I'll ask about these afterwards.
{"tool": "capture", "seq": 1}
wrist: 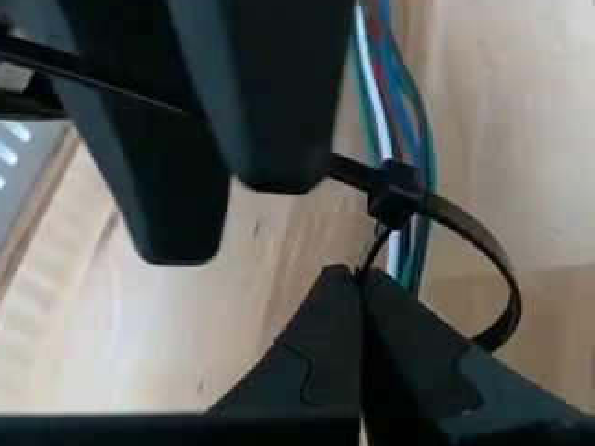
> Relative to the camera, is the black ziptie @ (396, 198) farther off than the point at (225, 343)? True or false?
False.
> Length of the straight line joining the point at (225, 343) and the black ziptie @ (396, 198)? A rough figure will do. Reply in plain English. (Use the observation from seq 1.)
Roughly 0.08 m.
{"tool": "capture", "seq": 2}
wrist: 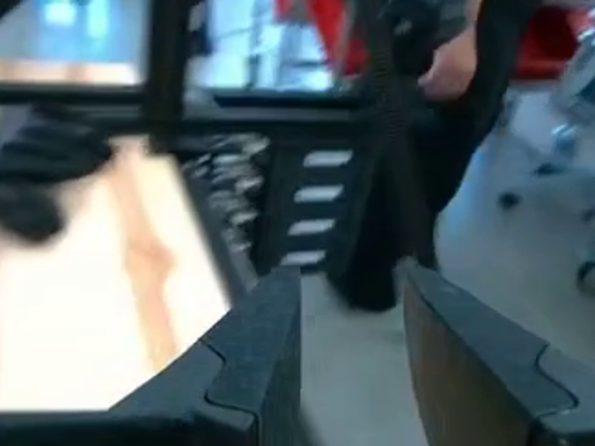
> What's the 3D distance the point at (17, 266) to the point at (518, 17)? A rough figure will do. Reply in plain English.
Just about 0.57 m.
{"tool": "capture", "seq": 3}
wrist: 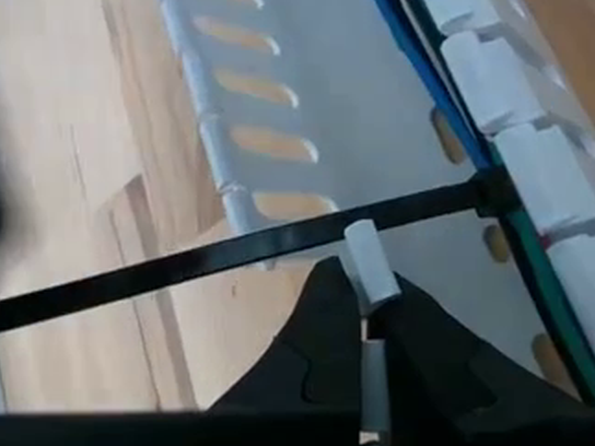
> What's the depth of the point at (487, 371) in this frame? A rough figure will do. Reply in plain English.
I'd say 0.07 m.
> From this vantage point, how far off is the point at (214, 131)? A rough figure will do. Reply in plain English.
Maybe 0.14 m.
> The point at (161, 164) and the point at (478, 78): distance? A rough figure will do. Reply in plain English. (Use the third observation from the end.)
It comes to 0.11 m.
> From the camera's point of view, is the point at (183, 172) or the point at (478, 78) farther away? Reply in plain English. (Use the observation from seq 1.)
The farther one is the point at (478, 78).
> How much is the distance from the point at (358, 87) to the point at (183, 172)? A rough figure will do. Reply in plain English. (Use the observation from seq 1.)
Around 0.12 m, point to point.
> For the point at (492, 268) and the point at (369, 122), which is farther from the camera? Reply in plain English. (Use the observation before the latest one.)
I think the point at (492, 268).
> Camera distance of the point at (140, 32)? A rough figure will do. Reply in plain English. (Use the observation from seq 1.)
About 0.10 m from the camera.
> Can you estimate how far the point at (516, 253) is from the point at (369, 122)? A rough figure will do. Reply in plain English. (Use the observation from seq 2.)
Best guess: 1.36 m.
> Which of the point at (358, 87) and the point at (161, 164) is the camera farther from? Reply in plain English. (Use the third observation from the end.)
It would be the point at (358, 87).
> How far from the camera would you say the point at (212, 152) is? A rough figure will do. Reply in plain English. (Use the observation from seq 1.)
Somewhere near 0.09 m.
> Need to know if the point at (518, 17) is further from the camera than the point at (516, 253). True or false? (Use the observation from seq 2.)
False.
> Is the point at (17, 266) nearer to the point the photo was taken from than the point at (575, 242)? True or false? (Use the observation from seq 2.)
True.
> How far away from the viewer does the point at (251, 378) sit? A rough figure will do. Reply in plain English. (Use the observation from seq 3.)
The camera is 0.07 m from the point at (251, 378).
